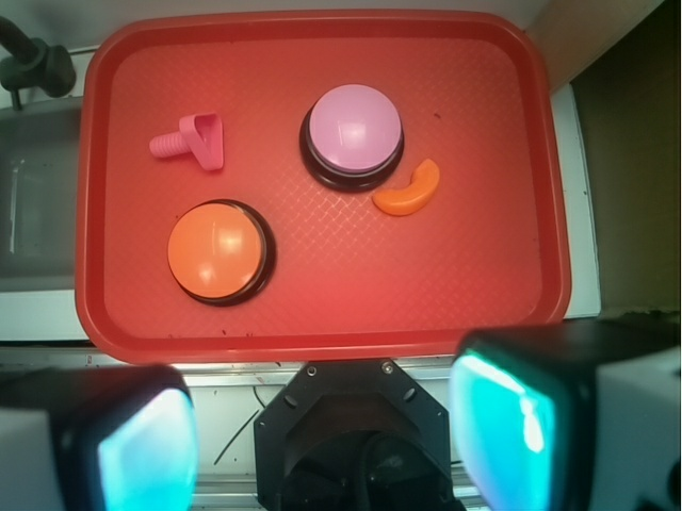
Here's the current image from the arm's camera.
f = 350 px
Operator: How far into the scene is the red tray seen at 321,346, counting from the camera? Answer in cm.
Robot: Roughly 28 cm from the viewpoint.
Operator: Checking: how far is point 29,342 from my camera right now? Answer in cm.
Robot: 30 cm or so.
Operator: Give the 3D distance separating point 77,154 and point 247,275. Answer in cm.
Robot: Approximately 21 cm.
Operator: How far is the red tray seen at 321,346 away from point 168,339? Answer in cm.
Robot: About 13 cm.
